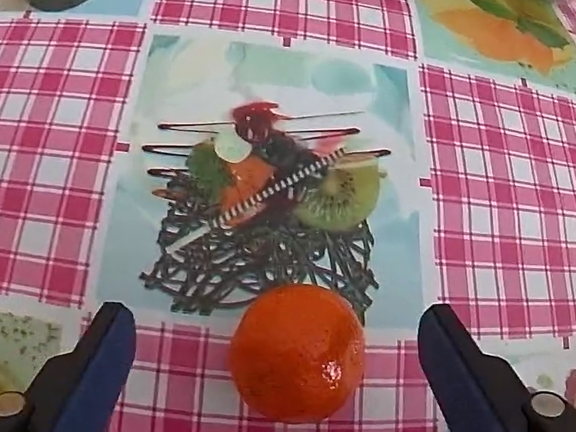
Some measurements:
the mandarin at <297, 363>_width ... 4 centimeters
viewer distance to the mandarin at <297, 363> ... 12 centimeters
